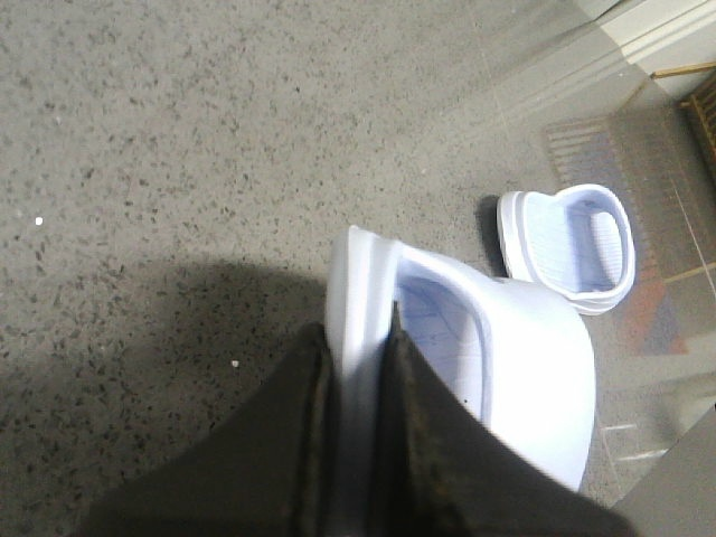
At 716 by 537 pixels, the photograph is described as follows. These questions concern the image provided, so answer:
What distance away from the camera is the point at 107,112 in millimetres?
199

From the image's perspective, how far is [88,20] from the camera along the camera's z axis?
0.676 feet

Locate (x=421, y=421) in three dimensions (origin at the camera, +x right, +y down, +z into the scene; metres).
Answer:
(0.009, 0.027, 0.082)

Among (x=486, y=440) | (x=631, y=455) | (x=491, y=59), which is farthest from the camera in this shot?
(x=491, y=59)

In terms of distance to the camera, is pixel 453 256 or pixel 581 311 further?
pixel 581 311

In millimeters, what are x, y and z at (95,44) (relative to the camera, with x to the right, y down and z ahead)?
(-98, -74, 205)

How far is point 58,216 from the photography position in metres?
0.174

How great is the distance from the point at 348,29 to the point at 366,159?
0.301 feet

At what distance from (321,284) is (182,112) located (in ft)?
0.308

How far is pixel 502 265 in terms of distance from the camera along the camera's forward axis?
391 millimetres

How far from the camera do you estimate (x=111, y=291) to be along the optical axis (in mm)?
179

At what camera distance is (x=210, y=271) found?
209 mm

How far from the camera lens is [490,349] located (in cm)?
15.9

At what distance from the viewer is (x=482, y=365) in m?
0.160

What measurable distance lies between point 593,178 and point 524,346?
1.723 ft

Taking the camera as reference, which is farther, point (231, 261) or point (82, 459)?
point (231, 261)

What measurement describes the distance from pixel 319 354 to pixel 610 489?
0.379 metres

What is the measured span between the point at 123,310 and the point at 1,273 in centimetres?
3.6

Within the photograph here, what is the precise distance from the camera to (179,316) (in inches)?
7.61

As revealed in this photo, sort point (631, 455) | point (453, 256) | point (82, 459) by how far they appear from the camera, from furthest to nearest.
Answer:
point (631, 455)
point (453, 256)
point (82, 459)

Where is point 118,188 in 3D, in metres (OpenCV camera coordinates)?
(-0.084, -0.019, 0.192)

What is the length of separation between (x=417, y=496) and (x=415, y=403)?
2.2 centimetres
